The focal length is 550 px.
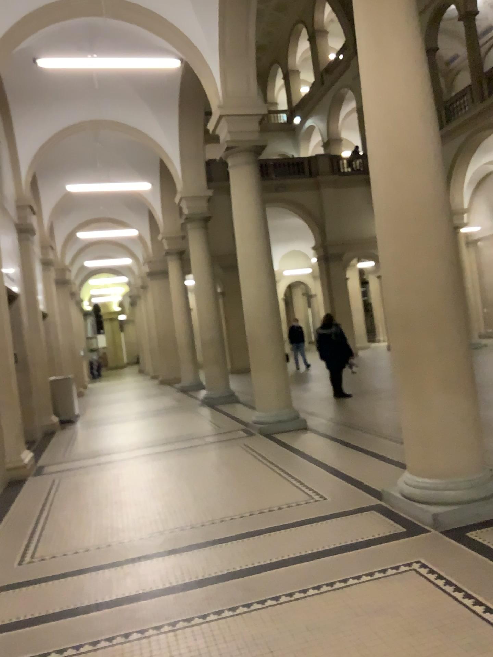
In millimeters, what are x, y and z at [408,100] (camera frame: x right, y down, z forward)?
(1156, -1570, 3893)

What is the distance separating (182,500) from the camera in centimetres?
486

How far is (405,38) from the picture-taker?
3.95 metres

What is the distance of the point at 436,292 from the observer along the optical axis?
12.7 ft

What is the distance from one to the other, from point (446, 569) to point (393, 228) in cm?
222

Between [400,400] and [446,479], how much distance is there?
63cm

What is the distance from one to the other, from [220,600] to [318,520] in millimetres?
1191

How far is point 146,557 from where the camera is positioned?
12.1ft

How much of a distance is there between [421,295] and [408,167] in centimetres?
91

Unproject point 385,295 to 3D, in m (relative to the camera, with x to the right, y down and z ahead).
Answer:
(1.00, -0.19, 3.94)

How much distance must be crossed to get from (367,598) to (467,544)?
854mm

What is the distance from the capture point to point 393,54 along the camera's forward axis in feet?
12.9

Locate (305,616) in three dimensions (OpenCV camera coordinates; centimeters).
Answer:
(30, 147, 274)

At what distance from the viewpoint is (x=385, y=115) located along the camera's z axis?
393cm

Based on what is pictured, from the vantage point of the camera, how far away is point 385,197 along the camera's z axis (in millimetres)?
3955

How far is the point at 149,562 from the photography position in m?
3.61

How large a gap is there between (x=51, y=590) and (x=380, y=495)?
8.16ft

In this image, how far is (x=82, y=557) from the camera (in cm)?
383
